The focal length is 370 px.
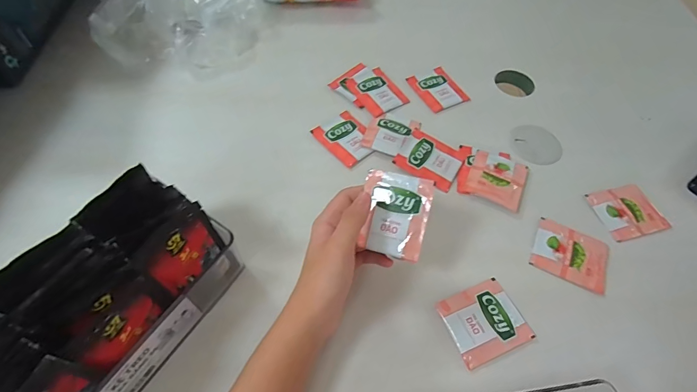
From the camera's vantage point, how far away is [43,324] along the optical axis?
0.246m

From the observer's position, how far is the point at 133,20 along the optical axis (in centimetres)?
54.5

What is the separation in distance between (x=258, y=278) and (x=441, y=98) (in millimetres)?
354

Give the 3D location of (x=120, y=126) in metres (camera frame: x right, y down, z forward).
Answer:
(-0.295, -0.089, 0.473)

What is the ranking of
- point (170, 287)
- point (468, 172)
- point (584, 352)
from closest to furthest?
1. point (170, 287)
2. point (584, 352)
3. point (468, 172)

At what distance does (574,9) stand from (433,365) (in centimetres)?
77.2

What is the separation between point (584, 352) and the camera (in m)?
0.346

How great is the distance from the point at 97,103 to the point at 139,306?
1.105 ft

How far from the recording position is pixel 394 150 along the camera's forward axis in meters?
0.465

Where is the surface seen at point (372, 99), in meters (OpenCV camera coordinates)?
(0.034, -0.136, 0.513)

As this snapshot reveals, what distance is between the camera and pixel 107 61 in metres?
0.501

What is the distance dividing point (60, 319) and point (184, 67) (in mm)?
393

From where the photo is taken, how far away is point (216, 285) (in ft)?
1.122

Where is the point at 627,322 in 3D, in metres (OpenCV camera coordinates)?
(0.278, 0.127, 0.366)

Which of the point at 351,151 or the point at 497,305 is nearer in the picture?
the point at 497,305

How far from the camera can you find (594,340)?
35.2cm

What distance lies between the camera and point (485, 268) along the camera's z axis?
0.388 metres

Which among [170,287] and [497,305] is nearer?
[170,287]

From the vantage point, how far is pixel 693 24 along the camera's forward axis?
62.6 centimetres

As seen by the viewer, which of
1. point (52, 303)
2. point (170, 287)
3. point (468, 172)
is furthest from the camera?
point (468, 172)

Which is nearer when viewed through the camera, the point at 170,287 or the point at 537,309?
the point at 170,287

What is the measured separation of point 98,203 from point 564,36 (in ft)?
2.866

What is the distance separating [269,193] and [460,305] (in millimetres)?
242
